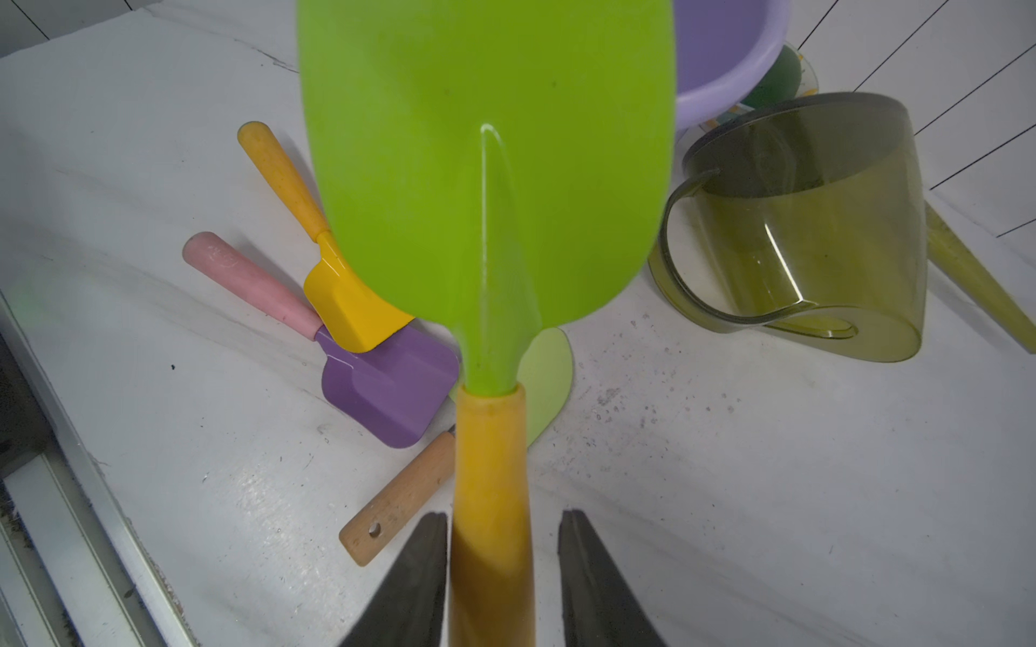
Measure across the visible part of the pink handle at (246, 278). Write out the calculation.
True size ≈ 10.3 cm
Edge pixels: (188, 240), (320, 327)
Size in pixels = sqrt((320 - 188)^2 + (327 - 240)^2) = 158 px
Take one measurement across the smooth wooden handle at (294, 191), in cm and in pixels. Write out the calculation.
True size ≈ 10.0 cm
Edge pixels: (246, 123), (322, 232)
Size in pixels = sqrt((322 - 246)^2 + (232 - 123)^2) = 133 px
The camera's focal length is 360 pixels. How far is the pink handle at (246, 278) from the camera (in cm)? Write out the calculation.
Depth = focal length * true size / size in pixels = 360 * 10.3 / 158 = 23.5 cm
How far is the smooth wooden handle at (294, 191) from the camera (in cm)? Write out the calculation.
Depth = focal length * true size / size in pixels = 360 * 10.0 / 133 = 27.1 cm
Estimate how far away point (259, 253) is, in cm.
28.5
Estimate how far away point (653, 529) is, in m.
0.244
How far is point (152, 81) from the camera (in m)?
0.334
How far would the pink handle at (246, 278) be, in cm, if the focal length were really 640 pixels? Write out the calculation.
Depth = focal length * true size / size in pixels = 640 * 10.3 / 158 = 41.7 cm
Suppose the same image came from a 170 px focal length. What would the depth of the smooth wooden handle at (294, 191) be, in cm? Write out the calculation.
Depth = focal length * true size / size in pixels = 170 * 10.0 / 133 = 12.8 cm
